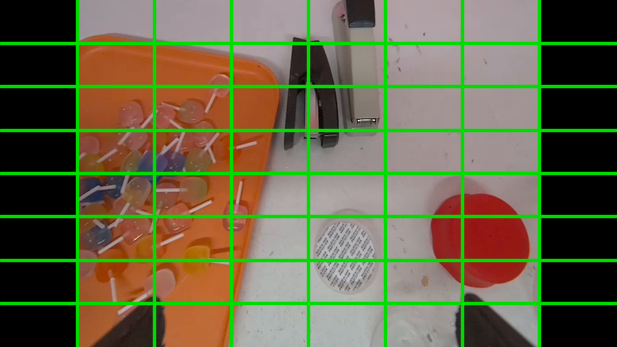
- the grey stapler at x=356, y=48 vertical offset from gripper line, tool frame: Up: 3.3 cm.
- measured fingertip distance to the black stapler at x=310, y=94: 21.3 cm.
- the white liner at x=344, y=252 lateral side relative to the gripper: Right.
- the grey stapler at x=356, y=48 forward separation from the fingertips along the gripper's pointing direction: 22.2 cm.
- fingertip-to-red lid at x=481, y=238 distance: 19.9 cm.
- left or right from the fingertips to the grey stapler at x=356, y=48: Right.
